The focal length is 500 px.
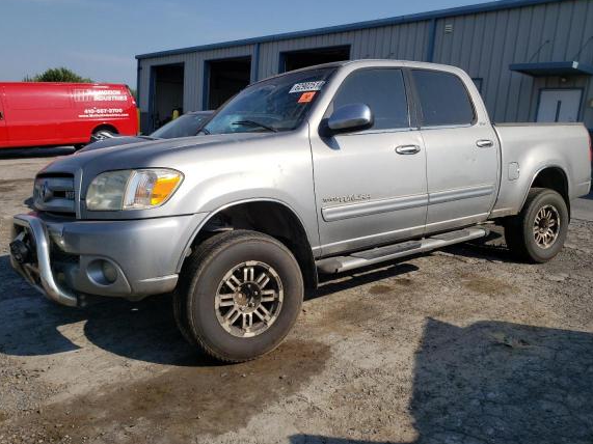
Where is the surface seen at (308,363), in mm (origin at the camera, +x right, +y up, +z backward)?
(76, -867, -3030)

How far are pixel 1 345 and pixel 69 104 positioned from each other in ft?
46.6

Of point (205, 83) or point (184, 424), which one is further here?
point (205, 83)

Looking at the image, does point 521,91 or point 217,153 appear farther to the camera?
point 521,91

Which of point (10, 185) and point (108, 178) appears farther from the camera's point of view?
point (10, 185)

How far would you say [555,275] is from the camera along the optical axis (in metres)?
4.79

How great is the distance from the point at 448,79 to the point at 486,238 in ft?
7.85

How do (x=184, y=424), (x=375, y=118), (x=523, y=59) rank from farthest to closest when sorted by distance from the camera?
1. (x=523, y=59)
2. (x=375, y=118)
3. (x=184, y=424)

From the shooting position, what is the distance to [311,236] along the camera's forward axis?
330cm

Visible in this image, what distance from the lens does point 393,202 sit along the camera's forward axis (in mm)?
3711

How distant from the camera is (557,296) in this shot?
13.8 ft

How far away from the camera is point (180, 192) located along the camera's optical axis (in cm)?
274

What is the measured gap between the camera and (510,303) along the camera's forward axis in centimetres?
402

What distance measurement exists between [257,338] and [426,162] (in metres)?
1.94

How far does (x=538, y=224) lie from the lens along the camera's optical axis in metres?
5.07

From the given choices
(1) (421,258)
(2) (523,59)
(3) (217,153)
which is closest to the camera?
(3) (217,153)

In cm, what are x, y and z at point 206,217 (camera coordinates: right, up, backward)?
(-51, 3, -282)

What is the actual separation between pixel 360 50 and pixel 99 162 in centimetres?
1570

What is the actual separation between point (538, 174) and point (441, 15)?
11296mm

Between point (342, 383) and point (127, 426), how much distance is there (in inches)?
45.3

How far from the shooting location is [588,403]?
2568 mm

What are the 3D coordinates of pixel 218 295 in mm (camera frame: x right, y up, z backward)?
(-452, -425, -2880)

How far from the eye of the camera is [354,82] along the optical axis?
3.72 m
